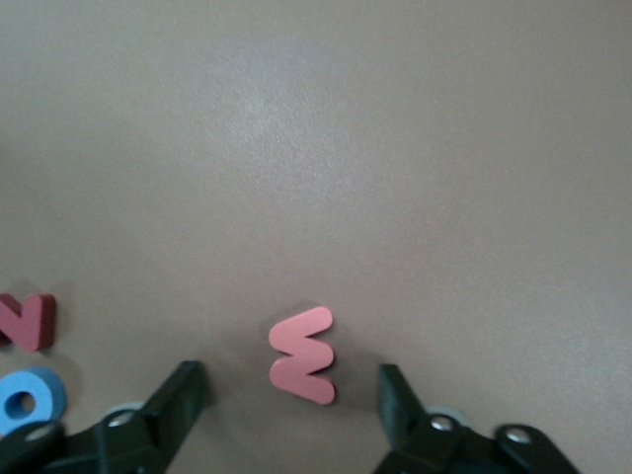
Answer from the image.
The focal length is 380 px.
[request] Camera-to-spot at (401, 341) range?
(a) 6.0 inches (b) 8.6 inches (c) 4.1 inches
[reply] a
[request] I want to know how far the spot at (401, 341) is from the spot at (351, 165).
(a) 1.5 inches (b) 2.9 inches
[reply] b
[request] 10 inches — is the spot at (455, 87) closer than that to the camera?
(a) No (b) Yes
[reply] b
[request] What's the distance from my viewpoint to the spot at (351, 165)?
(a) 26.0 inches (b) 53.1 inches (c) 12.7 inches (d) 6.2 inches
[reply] d
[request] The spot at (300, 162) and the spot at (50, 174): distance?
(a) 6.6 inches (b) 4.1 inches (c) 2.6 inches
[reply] b
